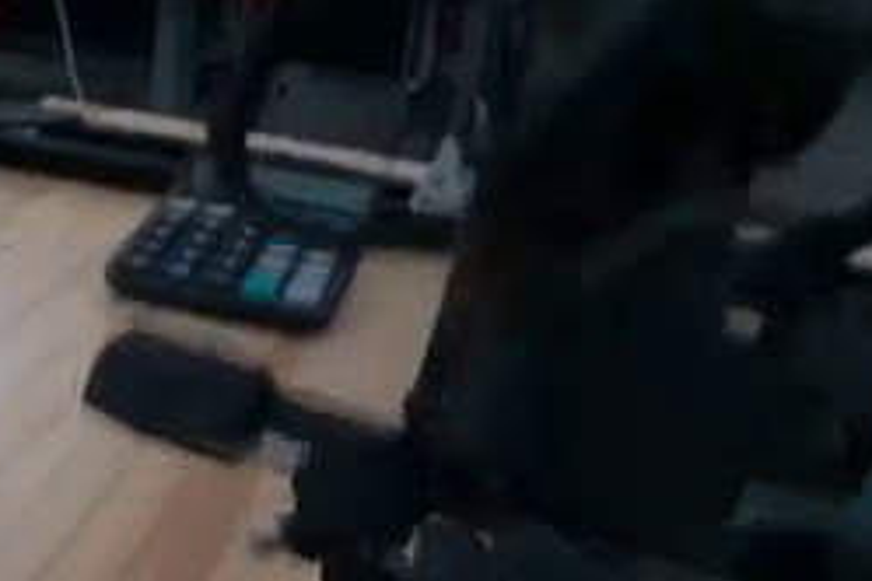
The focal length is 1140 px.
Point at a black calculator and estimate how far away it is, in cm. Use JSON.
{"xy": [229, 260], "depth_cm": 58.3}
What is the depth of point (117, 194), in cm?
70.8
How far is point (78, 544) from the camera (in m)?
0.384
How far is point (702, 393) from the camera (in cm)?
17.6
